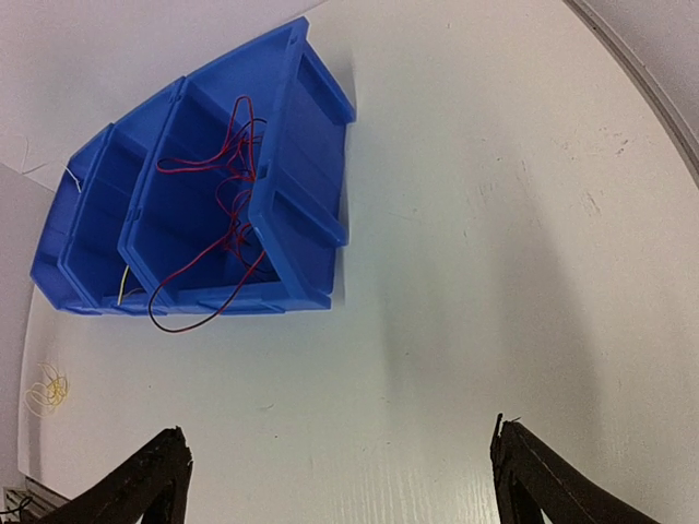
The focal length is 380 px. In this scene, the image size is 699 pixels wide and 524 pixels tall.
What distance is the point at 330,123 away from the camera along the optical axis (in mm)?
328

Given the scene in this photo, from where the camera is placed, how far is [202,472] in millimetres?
301

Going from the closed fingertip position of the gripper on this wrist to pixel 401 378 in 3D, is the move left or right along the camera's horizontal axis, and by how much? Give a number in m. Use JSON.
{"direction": "right", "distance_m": 0.043}

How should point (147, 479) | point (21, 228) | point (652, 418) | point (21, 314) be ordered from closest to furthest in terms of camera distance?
point (147, 479), point (652, 418), point (21, 314), point (21, 228)

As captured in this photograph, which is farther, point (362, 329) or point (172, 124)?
point (172, 124)

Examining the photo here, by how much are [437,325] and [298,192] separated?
0.13m

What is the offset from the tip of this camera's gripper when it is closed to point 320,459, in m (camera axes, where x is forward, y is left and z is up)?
(0.166, 0.016, -0.097)

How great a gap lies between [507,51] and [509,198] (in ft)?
0.55

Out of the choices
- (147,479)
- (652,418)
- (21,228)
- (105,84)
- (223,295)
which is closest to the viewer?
(147,479)

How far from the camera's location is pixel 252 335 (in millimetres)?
327

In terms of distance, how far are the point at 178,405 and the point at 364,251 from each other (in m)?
0.24

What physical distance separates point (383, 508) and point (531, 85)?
36.5 cm

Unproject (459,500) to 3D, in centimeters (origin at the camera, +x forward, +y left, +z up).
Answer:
(20.6, -7.7, -15.7)

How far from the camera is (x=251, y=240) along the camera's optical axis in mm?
363

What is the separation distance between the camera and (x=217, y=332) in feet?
1.14

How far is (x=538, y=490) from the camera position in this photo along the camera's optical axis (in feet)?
0.21

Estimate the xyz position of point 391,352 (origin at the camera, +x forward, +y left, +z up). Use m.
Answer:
(0.265, -0.036, -0.065)

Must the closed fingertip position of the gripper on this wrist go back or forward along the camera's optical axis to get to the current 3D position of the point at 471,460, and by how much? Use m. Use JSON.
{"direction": "forward", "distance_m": 0.119}

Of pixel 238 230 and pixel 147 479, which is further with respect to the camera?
pixel 238 230

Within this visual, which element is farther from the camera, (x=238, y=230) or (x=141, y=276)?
(x=238, y=230)

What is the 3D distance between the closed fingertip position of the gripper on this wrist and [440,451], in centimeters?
16.4

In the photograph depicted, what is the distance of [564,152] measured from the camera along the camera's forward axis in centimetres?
25.1

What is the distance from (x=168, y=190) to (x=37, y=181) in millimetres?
794

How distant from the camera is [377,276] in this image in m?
0.29

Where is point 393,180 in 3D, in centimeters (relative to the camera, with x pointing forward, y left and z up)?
(31.4, -4.4, 7.0)

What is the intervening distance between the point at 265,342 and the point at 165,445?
0.24 metres

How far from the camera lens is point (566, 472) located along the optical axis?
0.204 feet
